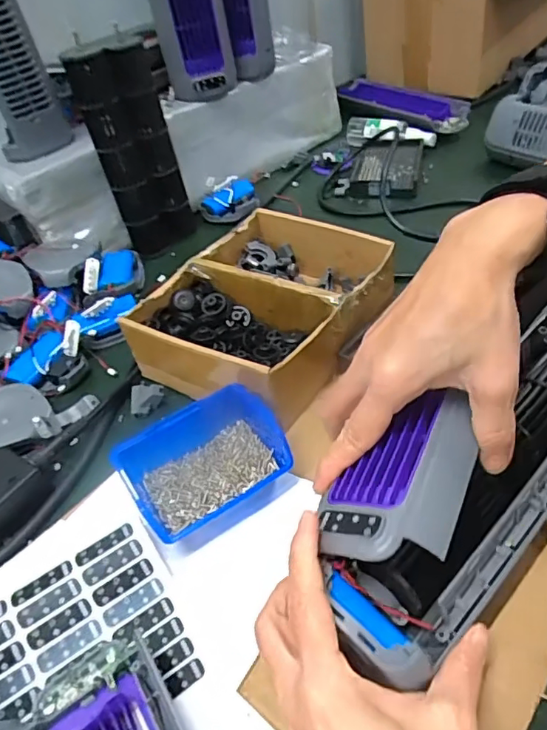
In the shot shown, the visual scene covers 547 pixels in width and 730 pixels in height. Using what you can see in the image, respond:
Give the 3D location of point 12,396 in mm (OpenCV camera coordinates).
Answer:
(-227, 28, 502)

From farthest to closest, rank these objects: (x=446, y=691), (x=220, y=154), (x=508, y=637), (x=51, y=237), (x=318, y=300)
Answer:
(x=220, y=154)
(x=51, y=237)
(x=318, y=300)
(x=508, y=637)
(x=446, y=691)

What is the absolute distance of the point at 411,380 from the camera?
0.914 feet

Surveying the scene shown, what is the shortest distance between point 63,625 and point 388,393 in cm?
24.9

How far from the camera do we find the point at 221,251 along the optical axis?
0.56m

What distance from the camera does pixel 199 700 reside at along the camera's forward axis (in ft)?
1.01

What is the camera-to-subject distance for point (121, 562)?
1.194ft

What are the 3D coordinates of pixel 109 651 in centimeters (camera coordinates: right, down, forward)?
(-9.6, 17.1, 32.9)

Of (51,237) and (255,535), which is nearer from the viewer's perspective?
(255,535)

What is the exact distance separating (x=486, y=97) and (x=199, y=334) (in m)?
0.72

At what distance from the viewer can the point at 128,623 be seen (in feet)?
1.13

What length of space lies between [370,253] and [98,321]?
0.924ft

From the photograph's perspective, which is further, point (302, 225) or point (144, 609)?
point (302, 225)

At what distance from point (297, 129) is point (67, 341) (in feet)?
1.64

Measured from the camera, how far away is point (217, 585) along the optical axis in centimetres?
35.9

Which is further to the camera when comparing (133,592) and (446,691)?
(133,592)

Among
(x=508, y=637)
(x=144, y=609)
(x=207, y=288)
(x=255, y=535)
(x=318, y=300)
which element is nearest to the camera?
(x=508, y=637)

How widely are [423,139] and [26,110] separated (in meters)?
0.51

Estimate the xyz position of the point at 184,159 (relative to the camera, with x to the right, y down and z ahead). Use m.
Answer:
(-0.112, -0.268, 0.735)

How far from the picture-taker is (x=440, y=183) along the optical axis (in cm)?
71.3

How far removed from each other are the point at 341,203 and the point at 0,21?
15.99 inches

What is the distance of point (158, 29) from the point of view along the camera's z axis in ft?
2.27

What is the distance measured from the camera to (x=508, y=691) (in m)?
0.28
